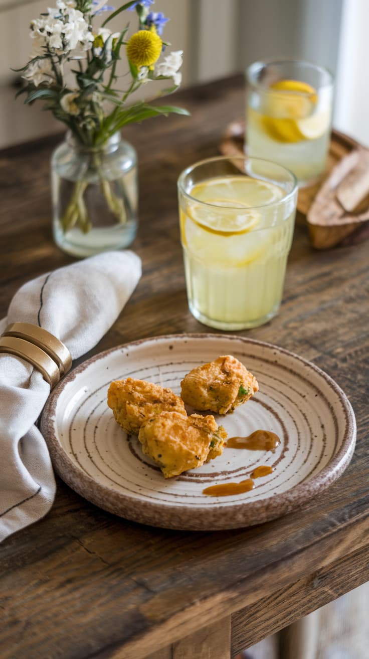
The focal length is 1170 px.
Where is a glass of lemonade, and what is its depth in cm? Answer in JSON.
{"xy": [236, 238], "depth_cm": 92.1}
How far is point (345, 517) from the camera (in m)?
0.777
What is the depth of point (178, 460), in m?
0.778
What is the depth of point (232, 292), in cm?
95.5
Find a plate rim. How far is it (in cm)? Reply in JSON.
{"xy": [185, 511], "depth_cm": 74.7}
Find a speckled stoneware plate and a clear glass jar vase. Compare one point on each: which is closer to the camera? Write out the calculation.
Speckled stoneware plate: pixel (183, 495), depth ≈ 77.8 cm
Clear glass jar vase: pixel (93, 196), depth ≈ 102.0 cm
Comparison: 77.8 < 102.0
Closer to the camera: speckled stoneware plate
